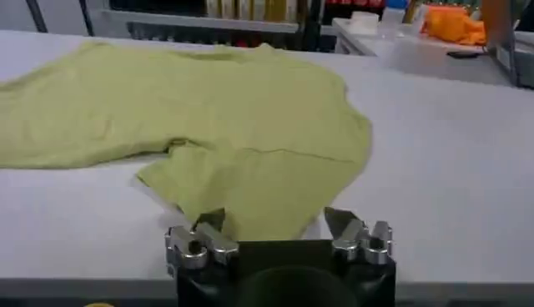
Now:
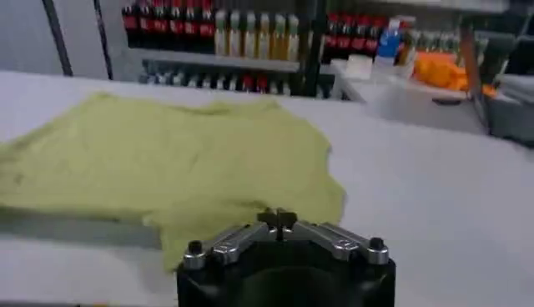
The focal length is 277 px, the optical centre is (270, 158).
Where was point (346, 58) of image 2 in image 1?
[349, 17]
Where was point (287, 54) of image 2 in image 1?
[285, 13]
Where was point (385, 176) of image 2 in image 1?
[412, 125]
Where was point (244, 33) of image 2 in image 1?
out of view
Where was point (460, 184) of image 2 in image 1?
[496, 134]
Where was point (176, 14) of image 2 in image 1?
out of view
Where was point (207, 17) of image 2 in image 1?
out of view
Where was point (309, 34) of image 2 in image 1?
out of view
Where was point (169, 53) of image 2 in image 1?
[156, 14]
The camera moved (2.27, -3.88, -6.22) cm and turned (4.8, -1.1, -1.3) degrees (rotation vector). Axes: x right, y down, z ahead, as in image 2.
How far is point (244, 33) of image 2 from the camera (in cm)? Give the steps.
Same point in image 1: out of view, so can't triangulate
Estimated depth ≈ 134.2 cm
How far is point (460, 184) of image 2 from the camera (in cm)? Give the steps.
Same point in image 1: (496, 134)
Lens distortion: small
Corrected for the turn = (496, 134) rotated by (-4.8, 1.1, 1.3) degrees = (505, 162)
Shift in x = 505 - 460 = 45 px
Pixels from centre = 505 - 270 = 235 px
Depth = (focal length * move right - pixels from centre * move ahead) / shift = (277 * 2.27 - 235 * (-6.22)) / 45 = (628.79 - (-1461.7)) / 45 = 2090.49 / 45 = 46.5 cm
